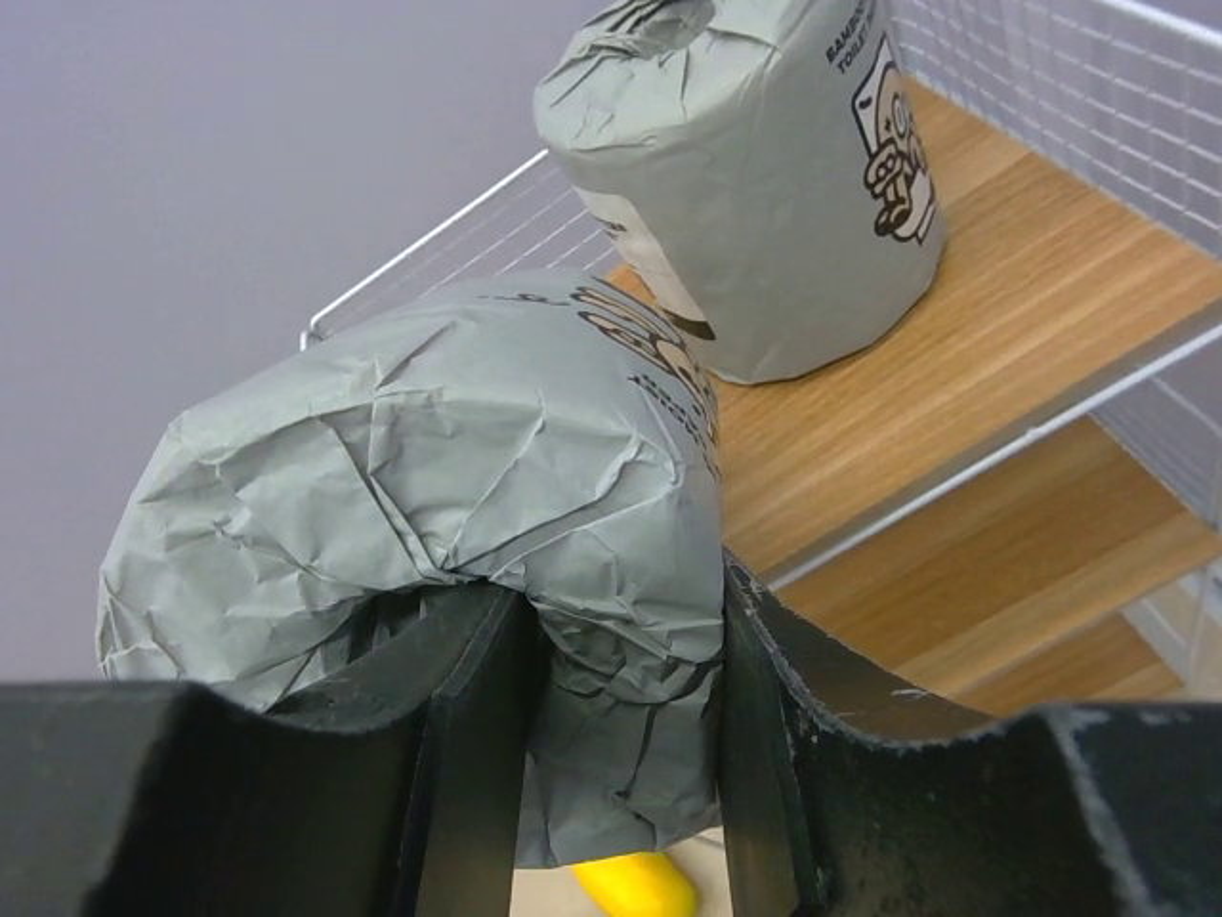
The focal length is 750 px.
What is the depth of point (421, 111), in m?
0.387
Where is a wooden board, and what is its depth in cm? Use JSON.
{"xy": [1058, 285], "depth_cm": 24.3}
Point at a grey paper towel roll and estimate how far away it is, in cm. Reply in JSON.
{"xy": [736, 138], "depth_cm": 20.1}
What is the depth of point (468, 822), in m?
0.080
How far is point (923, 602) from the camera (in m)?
0.378
